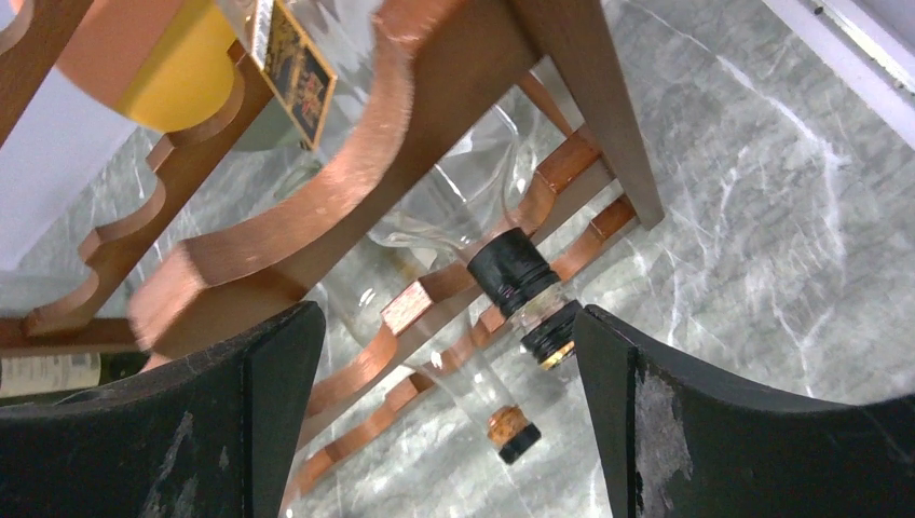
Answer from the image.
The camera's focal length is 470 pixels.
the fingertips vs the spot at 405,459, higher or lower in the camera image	Higher.
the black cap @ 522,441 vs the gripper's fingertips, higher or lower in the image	Lower.
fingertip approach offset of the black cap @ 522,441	1.4 centimetres.
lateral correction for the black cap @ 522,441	Right.
